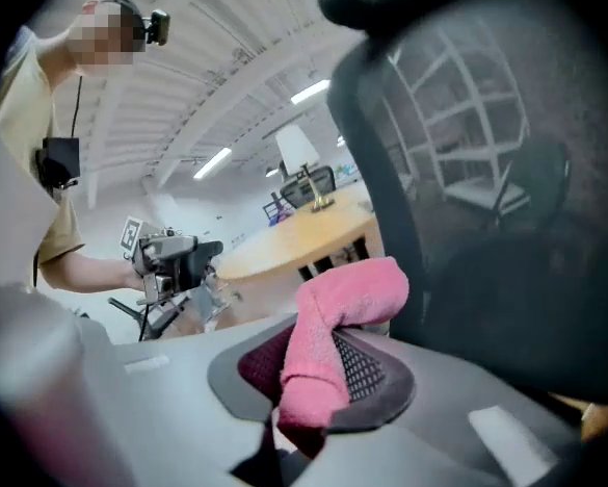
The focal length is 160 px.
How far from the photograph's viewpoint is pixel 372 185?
20.7 cm

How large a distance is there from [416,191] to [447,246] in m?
0.07

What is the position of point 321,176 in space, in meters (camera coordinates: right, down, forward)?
(0.146, -0.573, 1.265)

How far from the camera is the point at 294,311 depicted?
4.254 feet

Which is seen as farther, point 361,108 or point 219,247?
point 219,247

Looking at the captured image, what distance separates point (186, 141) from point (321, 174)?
106.96 inches

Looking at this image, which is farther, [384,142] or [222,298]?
[222,298]

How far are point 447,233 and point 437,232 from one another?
12 millimetres

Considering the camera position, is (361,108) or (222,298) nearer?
(361,108)

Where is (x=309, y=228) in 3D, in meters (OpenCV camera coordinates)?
(0.016, -0.047, 0.485)

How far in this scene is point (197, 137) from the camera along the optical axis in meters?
2.19

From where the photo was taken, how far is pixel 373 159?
187mm

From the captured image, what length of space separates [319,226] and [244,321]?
1.49 m

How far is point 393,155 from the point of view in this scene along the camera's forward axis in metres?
0.16

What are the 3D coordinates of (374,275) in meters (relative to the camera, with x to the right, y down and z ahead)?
(0.043, 0.020, 0.090)

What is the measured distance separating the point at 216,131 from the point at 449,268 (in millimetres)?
4263

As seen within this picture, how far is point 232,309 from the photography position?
1.83 m

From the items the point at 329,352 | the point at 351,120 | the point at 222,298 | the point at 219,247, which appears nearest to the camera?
the point at 329,352

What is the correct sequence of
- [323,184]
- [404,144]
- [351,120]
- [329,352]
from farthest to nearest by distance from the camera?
1. [323,184]
2. [351,120]
3. [404,144]
4. [329,352]

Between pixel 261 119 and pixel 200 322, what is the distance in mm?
4349

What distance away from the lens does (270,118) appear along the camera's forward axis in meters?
3.26

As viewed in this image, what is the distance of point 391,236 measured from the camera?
0.20 metres

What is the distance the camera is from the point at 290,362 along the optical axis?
0.07 metres
